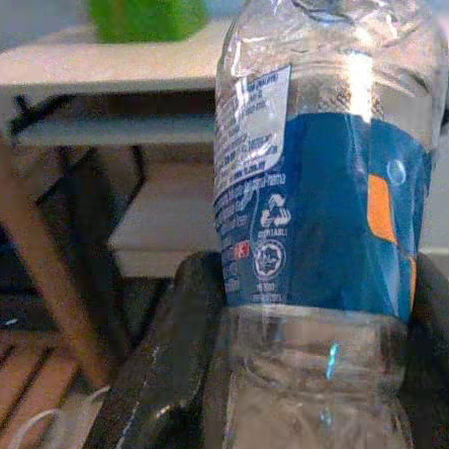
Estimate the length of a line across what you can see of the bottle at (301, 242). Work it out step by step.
Physical size: about 3.5 cm
Endpoints: (221, 242), (418, 242)
Size in pixels = 418 - 221 = 197 px
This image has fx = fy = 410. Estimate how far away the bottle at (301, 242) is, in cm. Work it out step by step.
Distance = focal length * physical size / size in pixels = 410 * 3.5 / 197 = 7.3 cm
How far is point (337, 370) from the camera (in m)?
0.07
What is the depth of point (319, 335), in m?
0.07
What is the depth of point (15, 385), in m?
0.81
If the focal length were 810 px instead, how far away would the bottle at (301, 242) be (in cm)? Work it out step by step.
Distance = focal length * physical size / size in pixels = 810 * 3.5 / 197 = 14.4 cm
